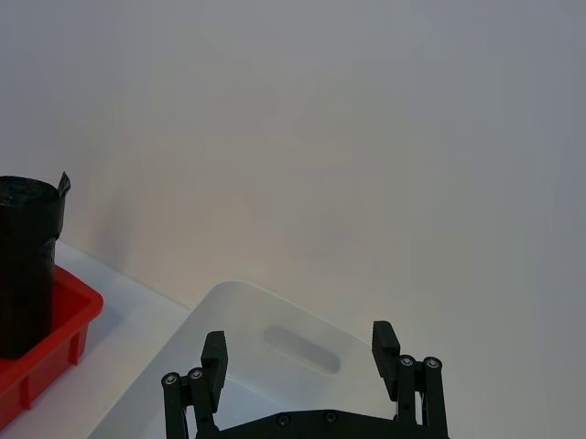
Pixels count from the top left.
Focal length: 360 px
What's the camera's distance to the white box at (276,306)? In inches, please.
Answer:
13.0 inches
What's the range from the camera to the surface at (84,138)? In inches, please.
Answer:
14.3 inches
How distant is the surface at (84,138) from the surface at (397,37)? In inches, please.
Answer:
12.2 inches
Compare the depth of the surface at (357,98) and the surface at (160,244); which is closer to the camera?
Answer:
The surface at (357,98)
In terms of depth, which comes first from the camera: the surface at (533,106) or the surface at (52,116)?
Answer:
The surface at (533,106)
